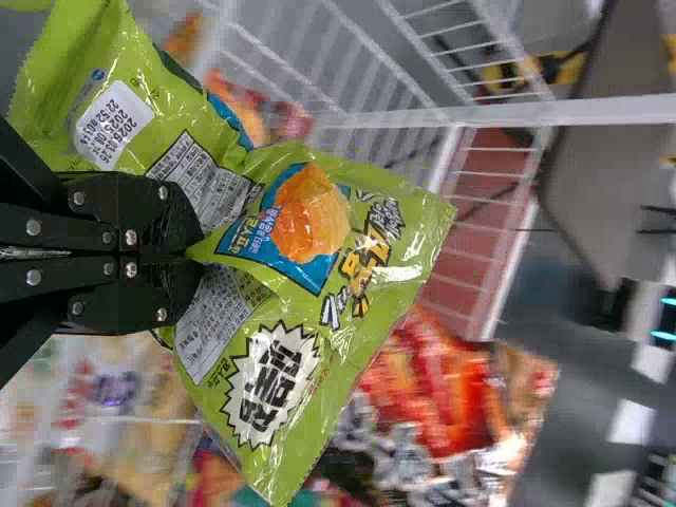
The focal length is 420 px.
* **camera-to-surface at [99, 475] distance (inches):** 15.4
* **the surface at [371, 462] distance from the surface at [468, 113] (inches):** 13.0
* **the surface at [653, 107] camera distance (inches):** 11.7
